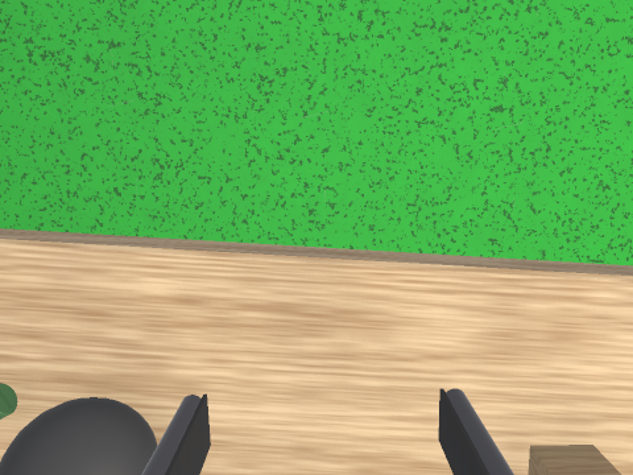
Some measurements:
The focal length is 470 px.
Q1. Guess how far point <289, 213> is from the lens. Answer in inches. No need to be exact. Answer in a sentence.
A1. In camera coordinates, point <289, 213> has a depth of 38 inches.

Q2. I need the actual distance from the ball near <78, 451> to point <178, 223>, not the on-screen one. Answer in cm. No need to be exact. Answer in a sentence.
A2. The ball near <78, 451> and point <178, 223> are 83 centimetres apart.

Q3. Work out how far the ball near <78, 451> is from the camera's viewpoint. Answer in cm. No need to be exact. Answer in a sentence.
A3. Looking through the camera, the ball near <78, 451> is about 17 centimetres away.

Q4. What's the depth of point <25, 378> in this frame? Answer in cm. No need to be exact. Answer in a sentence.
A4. The camera sees point <25, 378> at a depth of 22 centimetres.

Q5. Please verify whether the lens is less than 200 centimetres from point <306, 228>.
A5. yes

